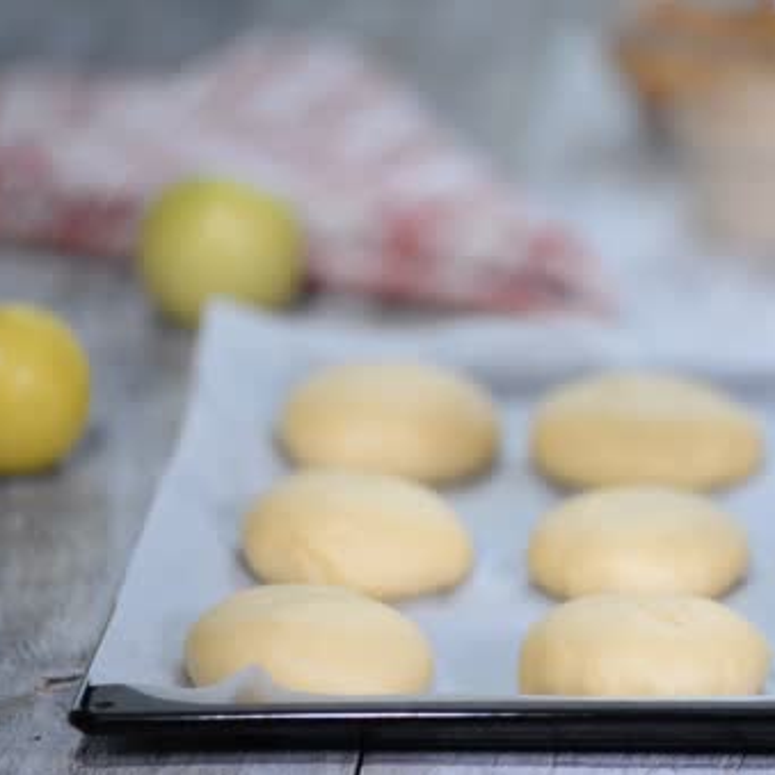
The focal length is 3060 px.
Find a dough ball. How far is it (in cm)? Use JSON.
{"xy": [309, 643], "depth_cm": 101.9}
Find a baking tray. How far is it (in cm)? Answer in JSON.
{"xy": [700, 718], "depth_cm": 97.2}
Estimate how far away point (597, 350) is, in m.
1.336
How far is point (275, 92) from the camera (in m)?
1.621
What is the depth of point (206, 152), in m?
1.554
